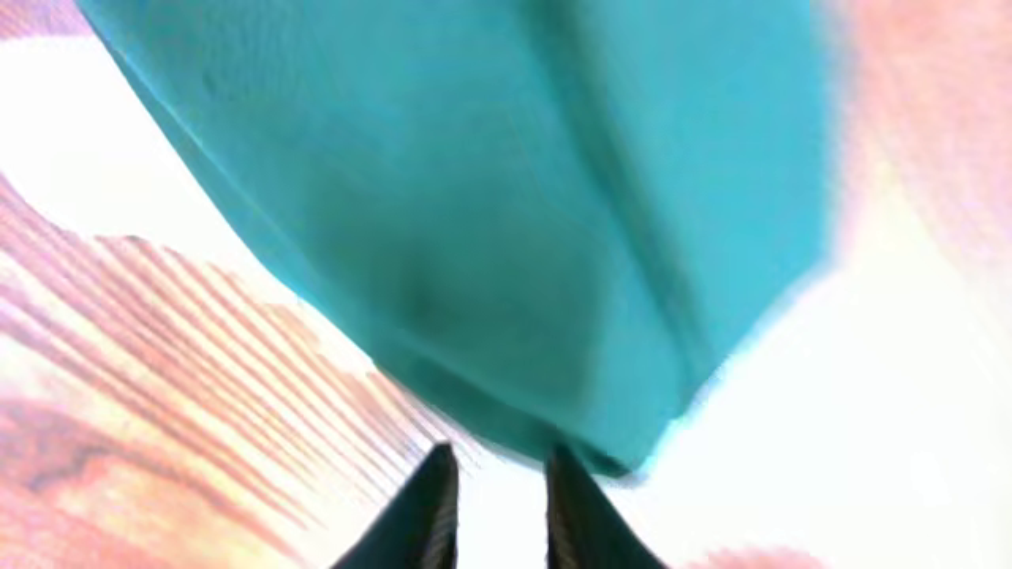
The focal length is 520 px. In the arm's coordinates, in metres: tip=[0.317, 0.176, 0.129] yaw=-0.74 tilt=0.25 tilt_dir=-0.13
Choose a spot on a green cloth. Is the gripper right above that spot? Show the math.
Green cloth: at (514, 173)
Where the gripper would land: (440, 268)
Gap right in the picture ≈ 0.032 m
Gap up in the picture ≈ 0.040 m
Picture right, in the arm's axes = (cos(yaw), sin(yaw)) = (cos(-0.74), sin(-0.74)) = (0.738, -0.674)
Picture up, in the arm's axes = (-sin(yaw), cos(yaw)) = (0.674, 0.738)
Move = gap right × picture right + gap up × picture up = 0.032 × (0.738, -0.674) + 0.040 × (0.674, 0.738) = (0.051, 0.008) m
New position = tip + move = (0.317, 0.176) + (0.051, 0.008) = (0.368, 0.184) m
Distance to move = √(0.051² + 0.008²) = 0.052 m
Lined up (within 0.02 m)? 0.052 ≥ 0.02, so no
